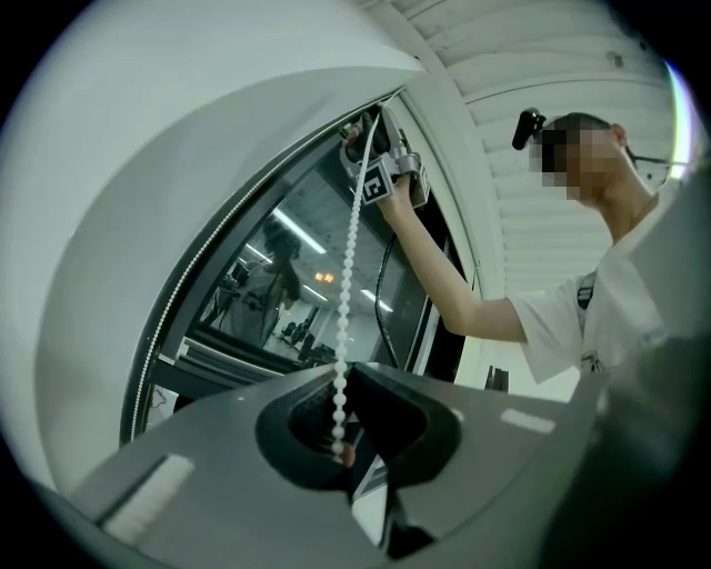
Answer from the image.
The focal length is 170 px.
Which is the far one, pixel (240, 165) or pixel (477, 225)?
Farther: pixel (477, 225)
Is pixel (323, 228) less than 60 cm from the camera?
Yes
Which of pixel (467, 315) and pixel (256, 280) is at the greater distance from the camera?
I'd go with pixel (256, 280).
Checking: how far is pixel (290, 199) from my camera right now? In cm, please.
I'd say 35.2 cm.
